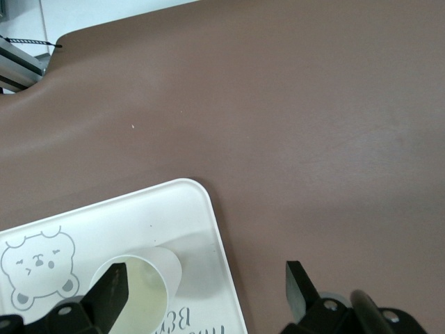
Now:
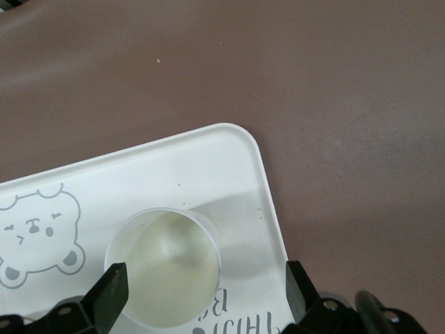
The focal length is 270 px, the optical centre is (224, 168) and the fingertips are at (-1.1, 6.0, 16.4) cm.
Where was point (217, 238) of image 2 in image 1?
[179, 268]
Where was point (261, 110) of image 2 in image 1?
[213, 166]
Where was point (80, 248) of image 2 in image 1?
[75, 277]
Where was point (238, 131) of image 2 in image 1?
[194, 184]
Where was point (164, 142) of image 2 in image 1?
[137, 193]
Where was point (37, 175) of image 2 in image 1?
[40, 220]
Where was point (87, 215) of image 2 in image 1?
[80, 251]
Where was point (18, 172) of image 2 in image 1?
[27, 217]
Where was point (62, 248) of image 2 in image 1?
[61, 278]
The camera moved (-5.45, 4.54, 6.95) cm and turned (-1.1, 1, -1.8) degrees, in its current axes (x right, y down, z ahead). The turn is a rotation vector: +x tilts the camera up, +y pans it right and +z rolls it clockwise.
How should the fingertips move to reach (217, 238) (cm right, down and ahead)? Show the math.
Match in image 1: (179, 268)
Lens distortion: small
Corrected for the turn = (179, 268) rotated by (1.1, -1, 1.8) degrees = (171, 261)
Parallax in x = 171 − 217 = -46 px
Pixels from centre = 171 − 224 = -53 px
Depth = (focal length × move right − pixels from centre × move ahead) / parallax = (270 × (-5.45) − (-53) × 6.95) / (-46) = (-1471.5 − (-368.35)) / (-46) = -1103.15 / (-46) = 24.0 cm
Right of the camera = (x − centre x) × depth / focal length = (217 − 224) × 24.0 / 270 = -0.6 cm
Down from the camera = (y − centre y) × depth / focal length = (238 − 168) × 24.0 / 270 = 6.2 cm
From the fingertips = (right, down, depth) − fingertips = (-0.6, 6.2, 24.0) − (-1.1, 6.0, 16.4) = (0.5, 0.2, 7.6) cm
Between the fingers? no
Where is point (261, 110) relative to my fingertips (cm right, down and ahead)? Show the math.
Match in image 1: (213, 166)
Lens distortion: small
Corrected for the turn = (213, 166) rotated by (1.1, -1, 1.8) degrees = (208, 160)
Parallax in x = 208 − 261 = -53 px
Pixels from centre = 208 − 224 = -16 px
Depth = (focal length × move right − pixels from centre × move ahead) / parallax = (270 × (-5.45) − (-16) × 6.95) / (-53) = (-1471.5 − (-111.2)) / (-53) = -1360.3 / (-53) = 25.7 cm
Right of the camera = (x − centre x) × depth / focal length = (261 − 224) × 25.7 / 270 = 3.5 cm
Down from the camera = (y − centre y) × depth / focal length = (110 − 168) × 25.7 / 270 = -5.5 cm
From the fingertips = (right, down, depth) − fingertips = (3.5, -5.5, 25.7) − (-1.1, 6.0, 16.4) = (4.6, -11.5, 9.3) cm
Between the fingers? no
